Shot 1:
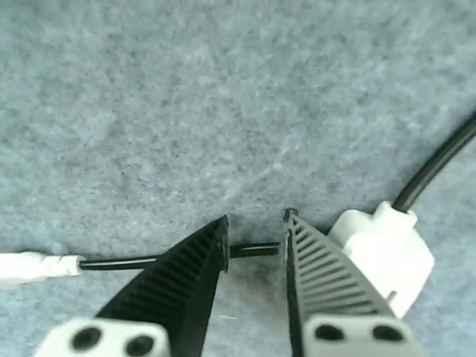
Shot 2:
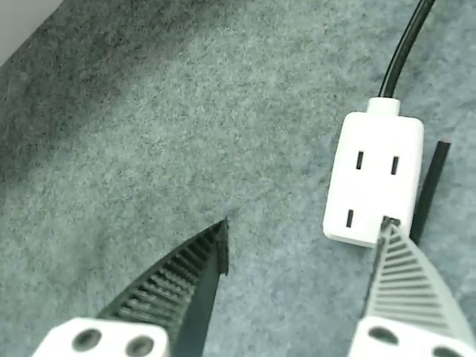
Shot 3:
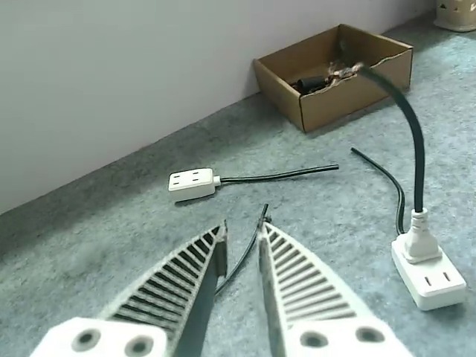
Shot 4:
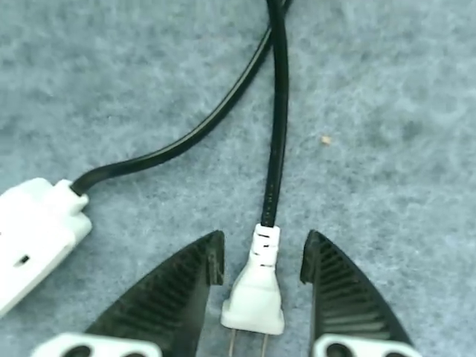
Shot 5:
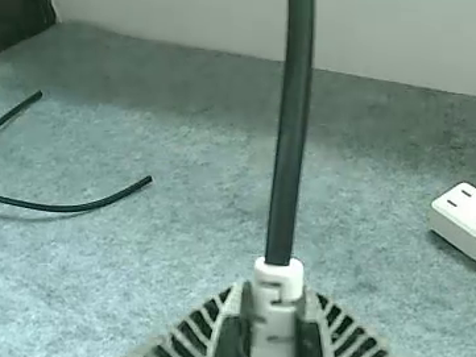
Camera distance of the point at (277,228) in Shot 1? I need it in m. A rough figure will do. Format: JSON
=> {"value_m": 0.12}
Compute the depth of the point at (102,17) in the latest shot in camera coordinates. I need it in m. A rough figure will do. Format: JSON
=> {"value_m": 0.67}
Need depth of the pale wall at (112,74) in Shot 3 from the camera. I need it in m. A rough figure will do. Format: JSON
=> {"value_m": 0.43}
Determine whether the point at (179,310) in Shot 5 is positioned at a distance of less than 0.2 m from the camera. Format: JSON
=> {"value": false}
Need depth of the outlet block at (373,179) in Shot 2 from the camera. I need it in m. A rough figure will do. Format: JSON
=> {"value_m": 0.12}
